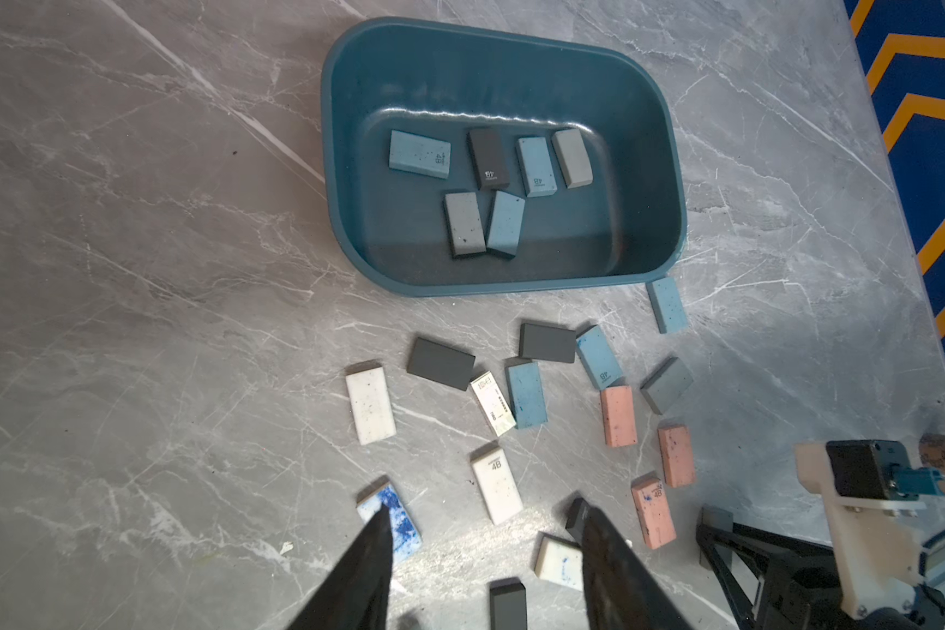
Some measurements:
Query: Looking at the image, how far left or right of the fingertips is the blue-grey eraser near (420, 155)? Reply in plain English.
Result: About 5.2 cm to the left.
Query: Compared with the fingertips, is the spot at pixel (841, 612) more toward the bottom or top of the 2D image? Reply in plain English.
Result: The spot at pixel (841, 612) is nearer the bottom of the 2D image than the fingertips.
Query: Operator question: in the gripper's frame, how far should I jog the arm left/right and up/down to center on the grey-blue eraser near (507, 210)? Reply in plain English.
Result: The gripper should go 1.3 cm to the right and 3.1 cm up.
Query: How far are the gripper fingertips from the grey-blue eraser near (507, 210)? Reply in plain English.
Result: My estimate: 23.3 cm.
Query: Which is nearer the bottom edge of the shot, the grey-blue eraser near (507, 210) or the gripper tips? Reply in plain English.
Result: The gripper tips are nearer the bottom of the shot than the grey-blue eraser near (507, 210).
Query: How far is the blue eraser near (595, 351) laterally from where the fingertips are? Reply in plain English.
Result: Close to 8.5 cm to the right.
